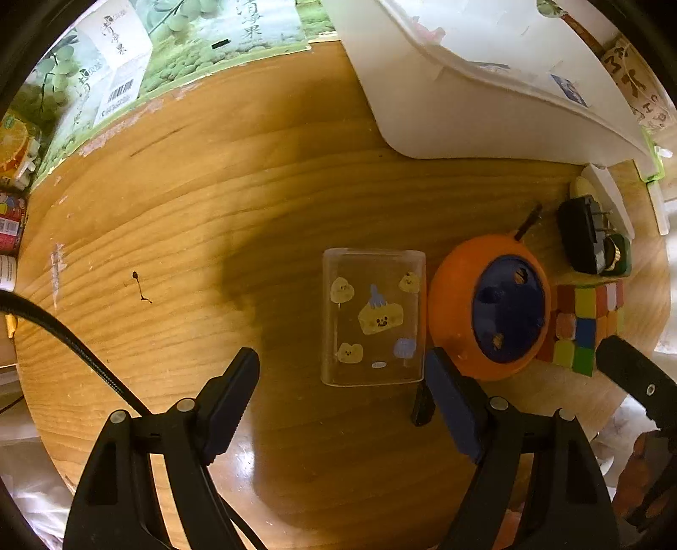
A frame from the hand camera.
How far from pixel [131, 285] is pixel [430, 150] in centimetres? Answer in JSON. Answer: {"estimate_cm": 19.7}
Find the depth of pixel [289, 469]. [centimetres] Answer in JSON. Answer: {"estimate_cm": 12.8}
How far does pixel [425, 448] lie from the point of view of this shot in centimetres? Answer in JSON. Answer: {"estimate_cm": 13.5}
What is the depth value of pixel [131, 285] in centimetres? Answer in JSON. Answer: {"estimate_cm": 12.5}
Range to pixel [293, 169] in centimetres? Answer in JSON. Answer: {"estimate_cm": 13.6}
